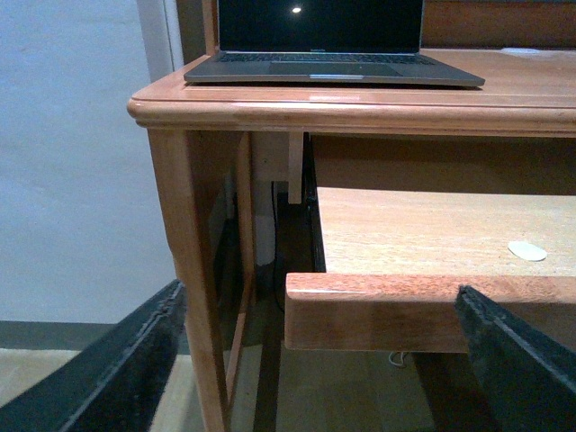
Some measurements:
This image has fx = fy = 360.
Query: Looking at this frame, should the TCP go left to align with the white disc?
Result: No.
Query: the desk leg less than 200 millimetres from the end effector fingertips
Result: No.
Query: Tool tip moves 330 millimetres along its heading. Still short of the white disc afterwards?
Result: No.
